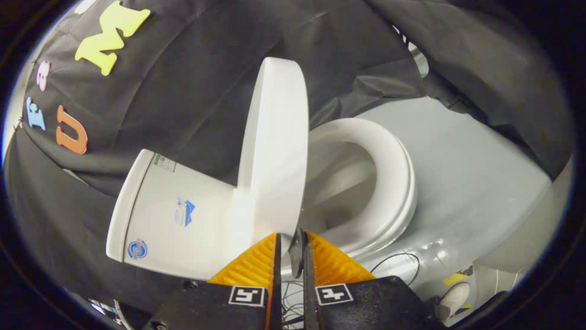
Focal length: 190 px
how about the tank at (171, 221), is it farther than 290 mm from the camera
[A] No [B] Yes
[B]
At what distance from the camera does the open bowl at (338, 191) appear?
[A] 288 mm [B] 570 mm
[B]
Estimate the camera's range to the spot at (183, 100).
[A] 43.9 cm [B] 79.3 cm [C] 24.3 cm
[B]
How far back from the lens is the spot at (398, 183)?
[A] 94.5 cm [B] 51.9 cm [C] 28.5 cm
[C]
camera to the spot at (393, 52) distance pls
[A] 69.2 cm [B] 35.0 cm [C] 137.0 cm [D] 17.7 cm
[A]
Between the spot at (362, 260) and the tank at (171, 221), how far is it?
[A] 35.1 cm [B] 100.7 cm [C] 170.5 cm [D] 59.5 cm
[D]
